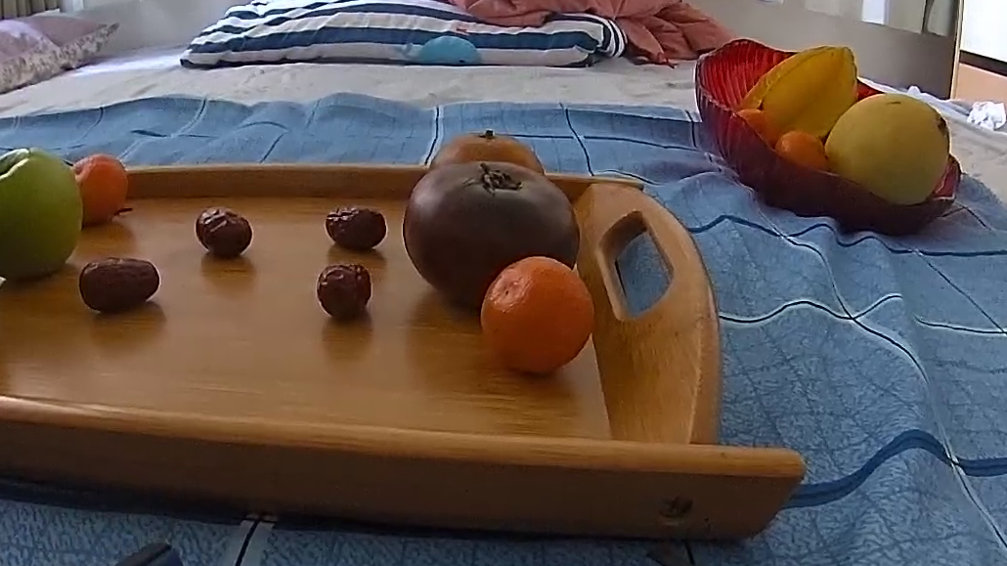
The nearer to the camera, of the wooden tray and the red bowl, is the wooden tray.
To grasp the small orange at column 537, row 313, the gripper must open about 35 mm.
